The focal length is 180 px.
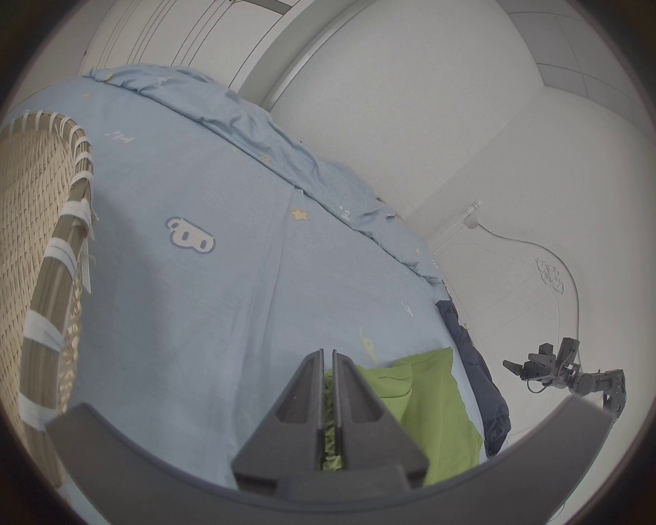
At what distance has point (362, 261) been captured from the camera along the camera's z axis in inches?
14.42

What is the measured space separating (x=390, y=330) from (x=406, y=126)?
1.526 metres

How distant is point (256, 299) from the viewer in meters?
0.151

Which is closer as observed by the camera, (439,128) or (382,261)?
(382,261)

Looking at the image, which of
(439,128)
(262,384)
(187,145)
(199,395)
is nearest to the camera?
(199,395)

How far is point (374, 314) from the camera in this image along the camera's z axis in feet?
0.887

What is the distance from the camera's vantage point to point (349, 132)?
3.721ft

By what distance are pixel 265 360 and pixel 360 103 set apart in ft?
5.010

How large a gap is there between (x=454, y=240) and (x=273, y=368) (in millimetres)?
1352

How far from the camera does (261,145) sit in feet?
1.152

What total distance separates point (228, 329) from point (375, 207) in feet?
1.835

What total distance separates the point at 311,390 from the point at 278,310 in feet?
0.354

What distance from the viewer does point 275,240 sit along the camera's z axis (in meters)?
0.219

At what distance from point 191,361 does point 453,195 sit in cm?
176.9

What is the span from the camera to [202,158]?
0.711ft

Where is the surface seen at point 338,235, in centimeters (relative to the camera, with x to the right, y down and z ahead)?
(2.1, -5.8, 36.8)

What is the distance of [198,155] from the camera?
21.5 cm

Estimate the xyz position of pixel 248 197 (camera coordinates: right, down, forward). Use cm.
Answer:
(-11.7, -9.7, 23.9)

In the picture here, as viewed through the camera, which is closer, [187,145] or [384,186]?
[187,145]

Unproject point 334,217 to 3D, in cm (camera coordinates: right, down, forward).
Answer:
(1.6, -11.2, 42.3)

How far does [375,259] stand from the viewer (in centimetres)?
42.7

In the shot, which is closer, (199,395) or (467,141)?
(199,395)

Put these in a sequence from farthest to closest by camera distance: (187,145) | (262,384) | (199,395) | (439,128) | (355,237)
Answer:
(439,128)
(355,237)
(187,145)
(262,384)
(199,395)
